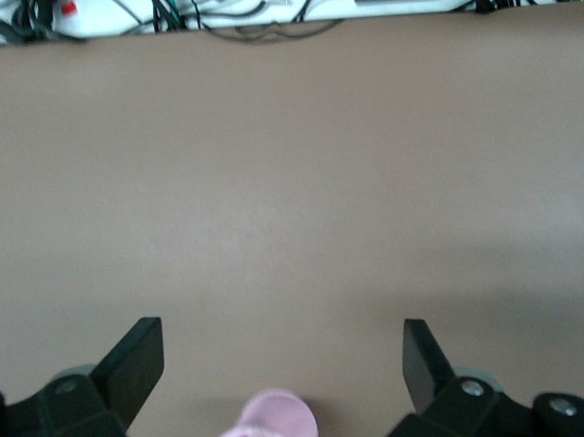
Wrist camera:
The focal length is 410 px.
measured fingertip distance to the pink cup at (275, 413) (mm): 259
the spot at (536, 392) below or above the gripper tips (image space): below
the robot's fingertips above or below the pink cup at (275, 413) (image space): above
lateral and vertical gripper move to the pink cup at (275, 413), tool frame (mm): left 22 and down 164
